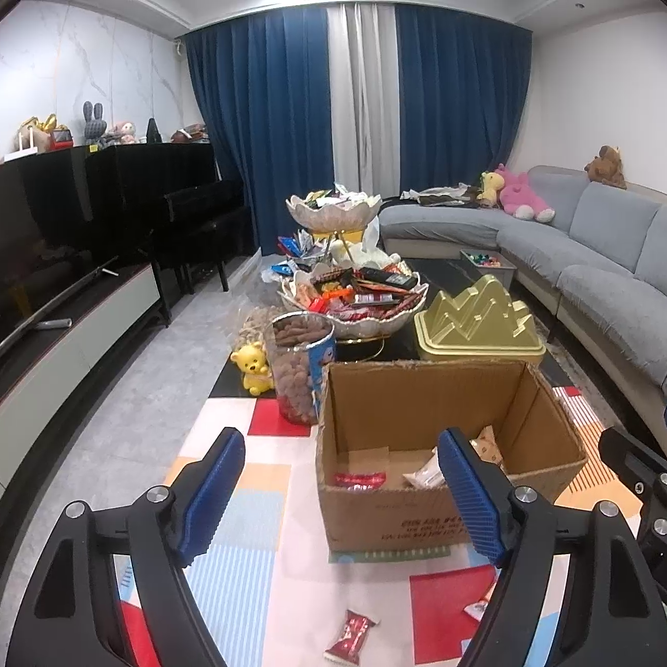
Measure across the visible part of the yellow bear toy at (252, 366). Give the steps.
Physical size ≈ 8.3 cm
Edges: (243, 346), (265, 391)
Size in the image = √((265 − 243)² + (391 − 346)²) = 50 px
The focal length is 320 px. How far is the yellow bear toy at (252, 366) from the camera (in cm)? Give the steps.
Depth = focal length × physical size / size in the image = 320 × 8.3 / 50 = 53.1 cm
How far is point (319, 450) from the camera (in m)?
0.234
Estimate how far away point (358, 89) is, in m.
1.897
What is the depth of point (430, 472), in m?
0.337
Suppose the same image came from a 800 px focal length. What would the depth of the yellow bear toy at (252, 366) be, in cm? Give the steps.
Depth = focal length × physical size / size in the image = 800 × 8.3 / 50 = 132.8 cm
